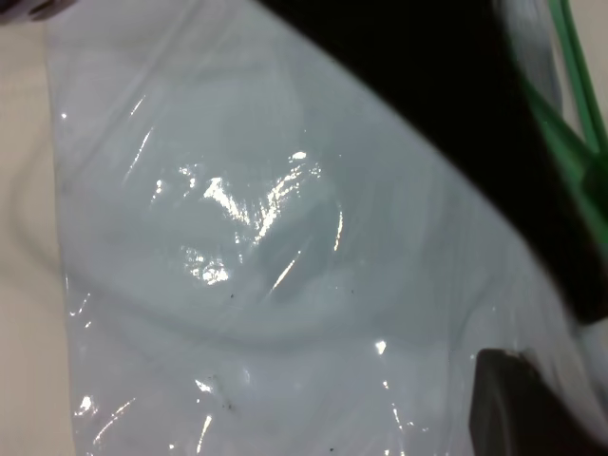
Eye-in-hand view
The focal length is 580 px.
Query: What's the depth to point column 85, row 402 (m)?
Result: 0.220 m
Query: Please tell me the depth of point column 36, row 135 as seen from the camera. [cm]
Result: 26.8 cm
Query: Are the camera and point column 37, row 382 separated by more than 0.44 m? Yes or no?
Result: no
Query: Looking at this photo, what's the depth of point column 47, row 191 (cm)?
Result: 25.6 cm
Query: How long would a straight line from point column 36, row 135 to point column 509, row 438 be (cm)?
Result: 24.7 cm
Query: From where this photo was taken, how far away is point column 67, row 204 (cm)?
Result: 25.0 cm
